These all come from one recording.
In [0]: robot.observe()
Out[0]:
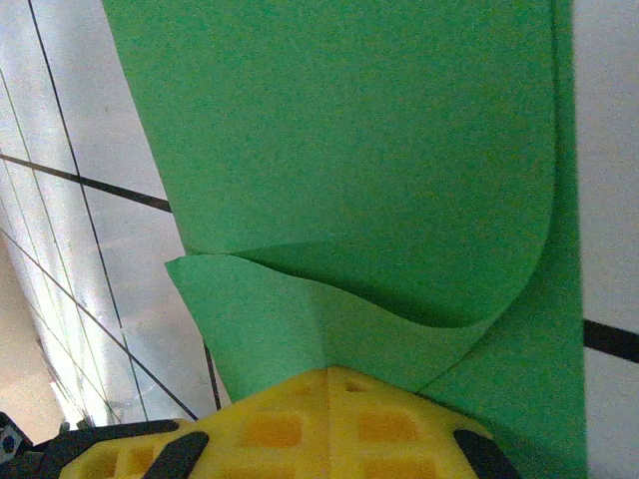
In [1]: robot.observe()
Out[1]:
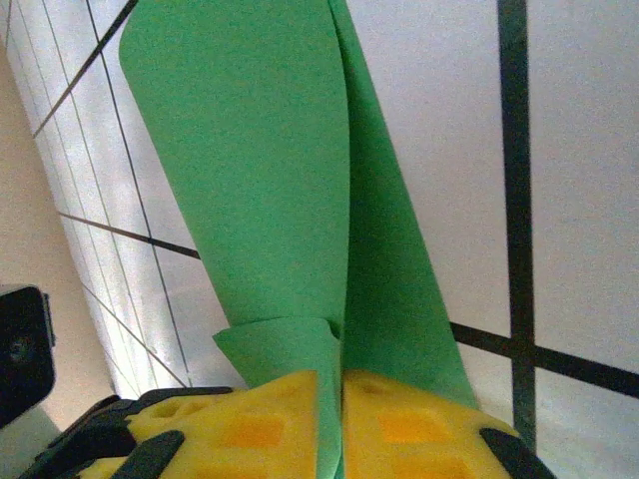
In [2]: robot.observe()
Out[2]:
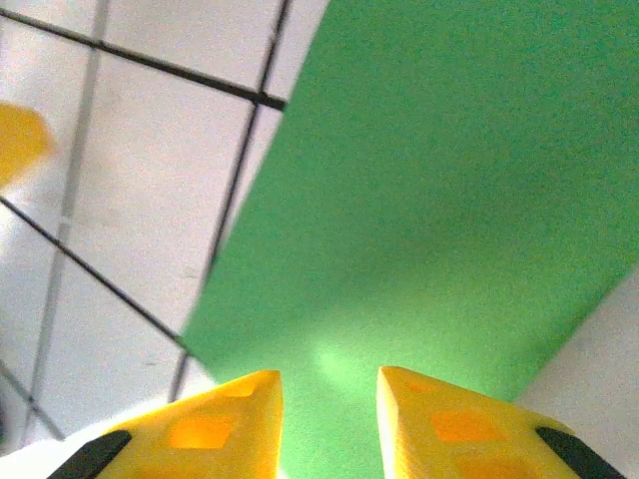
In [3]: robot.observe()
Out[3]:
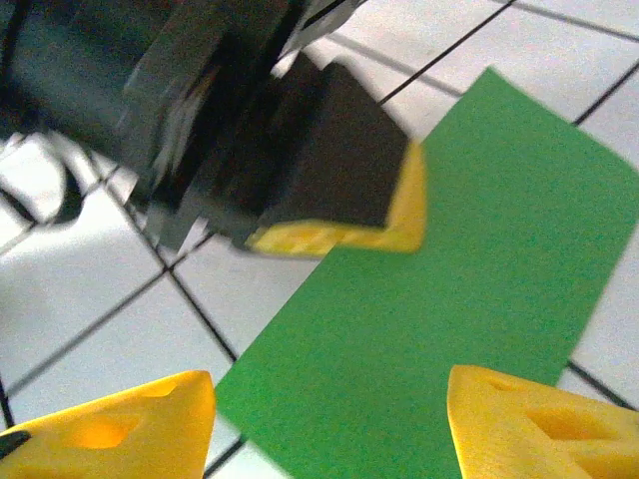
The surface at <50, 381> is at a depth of 7.7 inches.
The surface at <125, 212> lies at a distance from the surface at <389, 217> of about 7.6 inches.
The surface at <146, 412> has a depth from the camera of 2.8 inches.
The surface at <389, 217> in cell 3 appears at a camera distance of 4.7 inches.
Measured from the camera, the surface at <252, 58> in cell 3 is 3.4 inches away.
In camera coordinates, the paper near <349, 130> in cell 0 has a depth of 2.7 inches.
